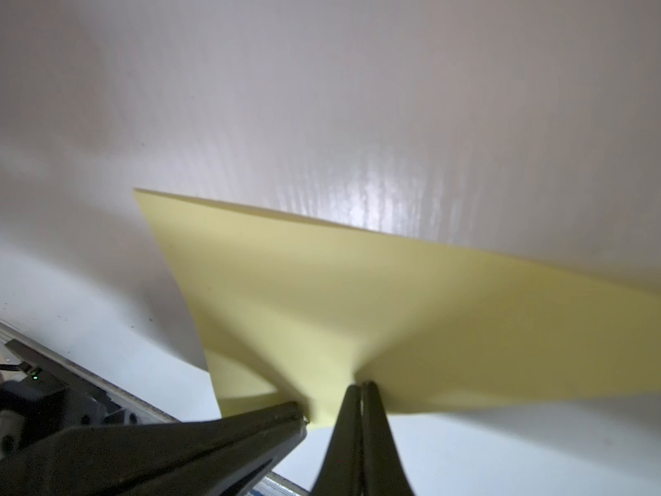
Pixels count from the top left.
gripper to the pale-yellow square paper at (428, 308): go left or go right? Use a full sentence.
To bring the tool in line with the pale-yellow square paper at (428, 308), nudge it right.
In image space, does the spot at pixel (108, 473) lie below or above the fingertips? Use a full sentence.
In the image, the spot at pixel (108, 473) is below the fingertips.
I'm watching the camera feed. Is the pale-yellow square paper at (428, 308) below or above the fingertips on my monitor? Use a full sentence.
The pale-yellow square paper at (428, 308) appears above the fingertips in the photo.
